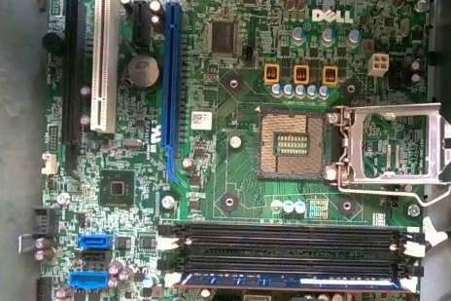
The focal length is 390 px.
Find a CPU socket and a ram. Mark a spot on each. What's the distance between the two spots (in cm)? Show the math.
CPU socket: at (286, 143), depth ≈ 24.5 cm
Ram: at (290, 282), depth ≈ 22.8 cm
Difference across the image ≈ 8.4 cm
Depth difference = 24.5 - 22.8 = 1.7 cm
Straight-line distance = sqrt(difference across the image^2 + depth difference^2) = sqrt(8.4^2 + 1.7^2) = 8.6 cm
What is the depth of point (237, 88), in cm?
24.5
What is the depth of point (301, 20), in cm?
24.6
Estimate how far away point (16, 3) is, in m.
0.22
